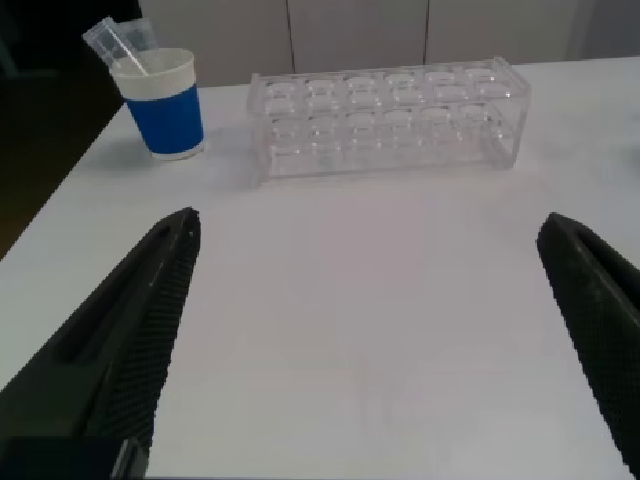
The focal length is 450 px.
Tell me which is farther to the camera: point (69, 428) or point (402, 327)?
point (402, 327)

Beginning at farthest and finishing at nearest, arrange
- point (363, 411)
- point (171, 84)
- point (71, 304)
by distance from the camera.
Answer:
point (171, 84) > point (71, 304) > point (363, 411)

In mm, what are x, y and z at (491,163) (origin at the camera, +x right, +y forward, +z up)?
(160, 411, 71)

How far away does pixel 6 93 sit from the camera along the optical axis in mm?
2756

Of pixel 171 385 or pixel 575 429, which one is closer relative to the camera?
pixel 575 429

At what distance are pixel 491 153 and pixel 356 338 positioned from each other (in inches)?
9.34

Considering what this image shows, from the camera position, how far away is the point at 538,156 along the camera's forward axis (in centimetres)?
41.7

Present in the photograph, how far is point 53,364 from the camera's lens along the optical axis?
0.240 feet

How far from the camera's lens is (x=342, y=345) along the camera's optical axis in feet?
0.892

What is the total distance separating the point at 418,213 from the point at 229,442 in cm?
22.5

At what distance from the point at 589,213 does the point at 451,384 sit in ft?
0.665

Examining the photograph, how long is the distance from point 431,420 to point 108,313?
7.65 inches

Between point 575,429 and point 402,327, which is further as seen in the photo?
point 402,327

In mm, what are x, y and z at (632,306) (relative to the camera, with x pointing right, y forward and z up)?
(60, 84, -13)

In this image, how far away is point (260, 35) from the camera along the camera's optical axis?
126.4 cm

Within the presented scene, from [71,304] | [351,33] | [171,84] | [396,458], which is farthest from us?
[351,33]

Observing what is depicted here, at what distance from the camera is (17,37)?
2929 mm

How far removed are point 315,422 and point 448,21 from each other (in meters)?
1.283

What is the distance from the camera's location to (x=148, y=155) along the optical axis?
0.475 m

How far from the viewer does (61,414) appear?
0.065 metres

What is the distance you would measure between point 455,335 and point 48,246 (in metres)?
0.327

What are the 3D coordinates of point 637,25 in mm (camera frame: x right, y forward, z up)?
(846, 1162, 571)

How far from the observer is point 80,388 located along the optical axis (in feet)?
0.226
